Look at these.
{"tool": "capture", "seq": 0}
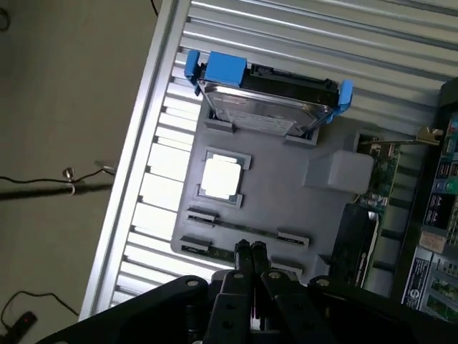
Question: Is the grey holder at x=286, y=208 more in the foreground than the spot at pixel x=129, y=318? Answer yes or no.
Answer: no

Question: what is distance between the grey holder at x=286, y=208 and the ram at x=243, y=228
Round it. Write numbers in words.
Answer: six centimetres

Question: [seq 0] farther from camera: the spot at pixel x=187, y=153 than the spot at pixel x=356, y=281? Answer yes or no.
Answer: yes

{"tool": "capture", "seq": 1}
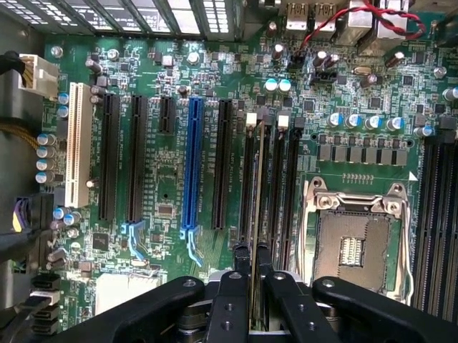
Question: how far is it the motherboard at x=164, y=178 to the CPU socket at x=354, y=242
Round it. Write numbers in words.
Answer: fourteen centimetres

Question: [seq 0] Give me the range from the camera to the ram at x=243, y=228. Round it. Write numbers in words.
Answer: thirty-four centimetres

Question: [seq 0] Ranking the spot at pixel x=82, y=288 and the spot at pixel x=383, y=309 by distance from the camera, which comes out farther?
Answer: the spot at pixel x=82, y=288

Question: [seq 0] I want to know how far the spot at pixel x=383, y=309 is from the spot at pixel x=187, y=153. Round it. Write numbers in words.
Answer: thirty centimetres

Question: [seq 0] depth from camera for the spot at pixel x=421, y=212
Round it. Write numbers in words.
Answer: thirty-two centimetres

